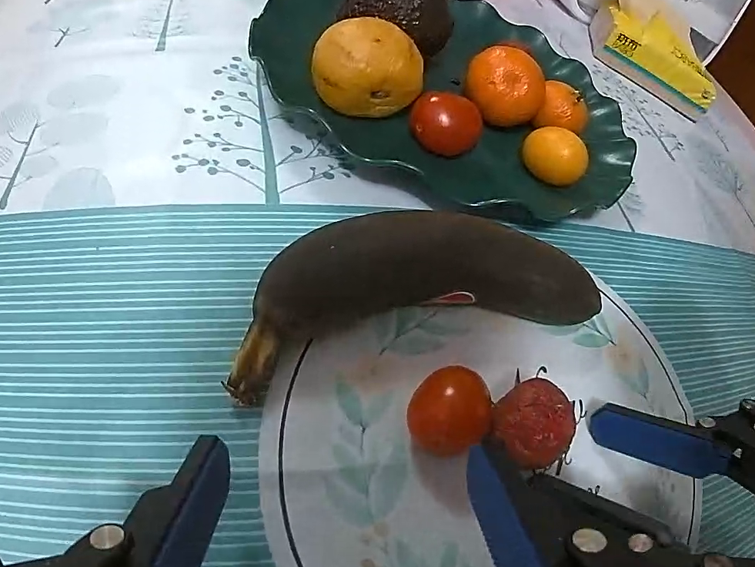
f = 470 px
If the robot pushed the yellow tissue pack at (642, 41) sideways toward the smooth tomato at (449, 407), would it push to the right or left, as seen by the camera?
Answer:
left
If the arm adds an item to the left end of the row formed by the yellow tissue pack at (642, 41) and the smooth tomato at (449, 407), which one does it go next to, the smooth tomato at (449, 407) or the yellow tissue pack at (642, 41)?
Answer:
the smooth tomato
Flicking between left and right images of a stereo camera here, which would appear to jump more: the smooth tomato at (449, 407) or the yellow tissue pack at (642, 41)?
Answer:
the smooth tomato
